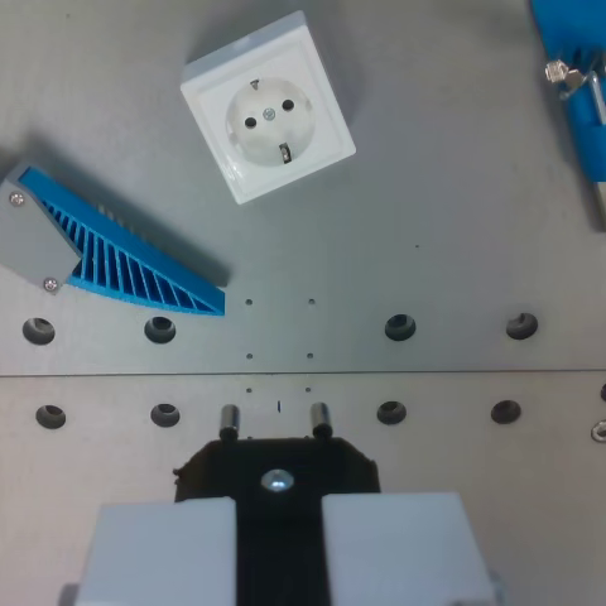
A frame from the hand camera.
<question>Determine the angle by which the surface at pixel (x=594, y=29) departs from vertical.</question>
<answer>about 83 deg</answer>
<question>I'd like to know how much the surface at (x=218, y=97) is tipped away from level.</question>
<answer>about 5 deg</answer>
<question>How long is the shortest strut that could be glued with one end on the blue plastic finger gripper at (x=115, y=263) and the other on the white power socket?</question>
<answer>about 6.0 cm</answer>
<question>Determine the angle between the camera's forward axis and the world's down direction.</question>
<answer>about 28 deg</answer>
